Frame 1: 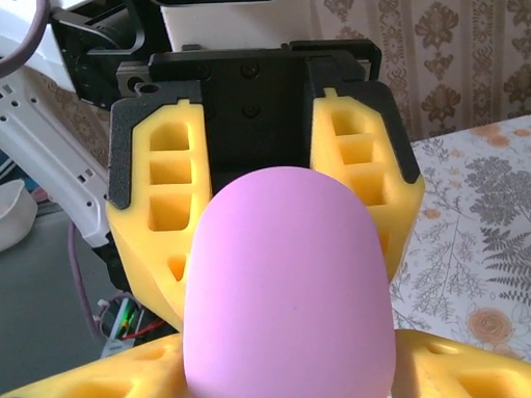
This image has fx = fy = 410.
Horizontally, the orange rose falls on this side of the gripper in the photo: right
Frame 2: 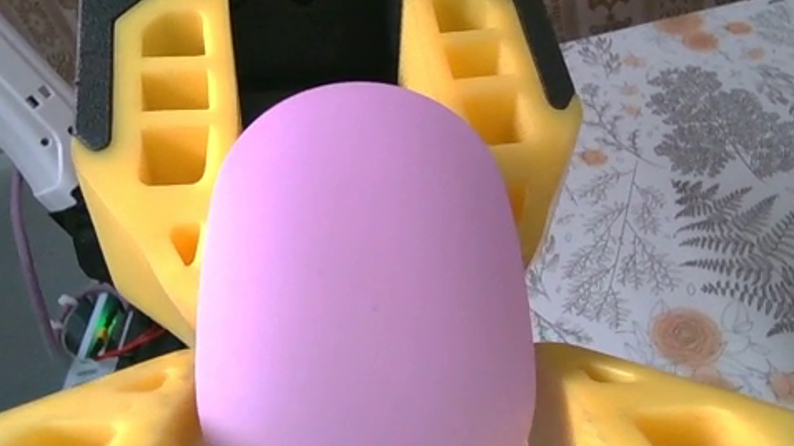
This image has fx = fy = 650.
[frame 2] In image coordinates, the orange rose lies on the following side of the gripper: right.
